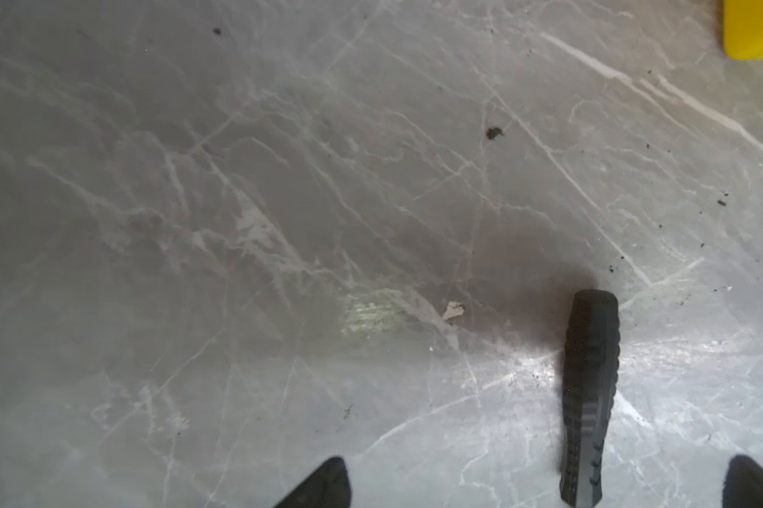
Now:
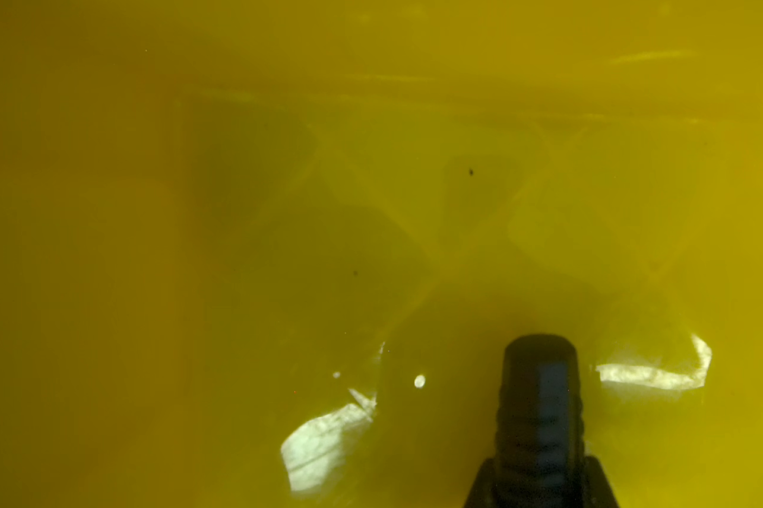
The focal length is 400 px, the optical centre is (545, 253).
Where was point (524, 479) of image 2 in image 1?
moved
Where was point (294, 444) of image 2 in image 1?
out of view
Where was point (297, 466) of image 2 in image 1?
out of view
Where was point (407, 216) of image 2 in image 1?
out of view
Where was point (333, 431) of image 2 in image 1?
out of view
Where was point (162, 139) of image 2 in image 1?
out of view
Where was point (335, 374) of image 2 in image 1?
out of view
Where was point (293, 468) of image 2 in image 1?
out of view
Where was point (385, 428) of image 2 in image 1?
out of view
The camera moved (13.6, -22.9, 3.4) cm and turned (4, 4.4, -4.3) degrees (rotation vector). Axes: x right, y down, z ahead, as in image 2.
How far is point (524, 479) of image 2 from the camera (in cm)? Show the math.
Same point in image 1: it moved, so can't triangulate
Estimated depth ≈ 7.3 cm
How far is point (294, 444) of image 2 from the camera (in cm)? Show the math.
Same point in image 1: out of view, so can't triangulate
Estimated depth ≈ 9.1 cm
